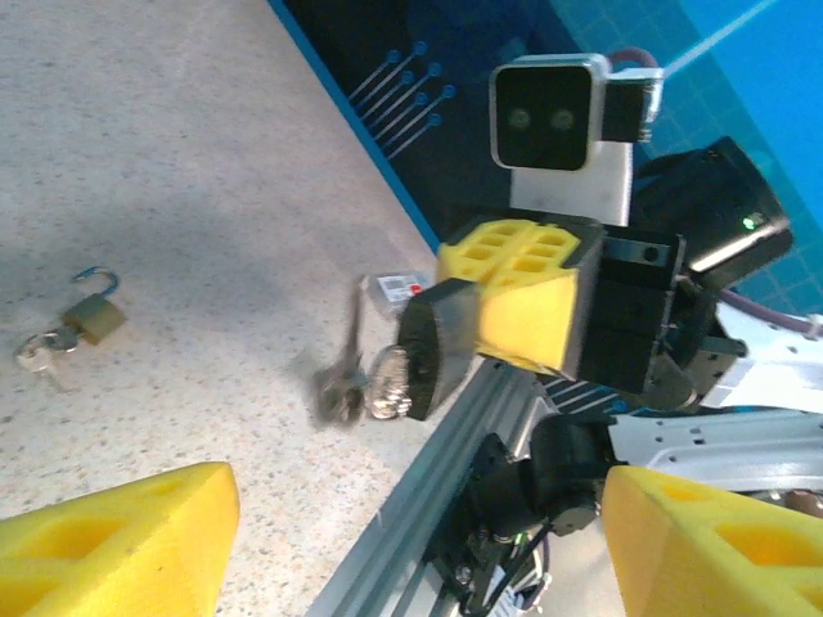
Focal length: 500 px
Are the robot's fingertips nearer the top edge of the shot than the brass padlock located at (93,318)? no
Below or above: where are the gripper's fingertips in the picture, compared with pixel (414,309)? below
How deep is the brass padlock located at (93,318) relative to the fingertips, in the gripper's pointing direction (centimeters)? 18.2 centimeters
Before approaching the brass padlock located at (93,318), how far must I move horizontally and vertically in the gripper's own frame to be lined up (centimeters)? left 18.9 centimeters; down 6.3 centimeters
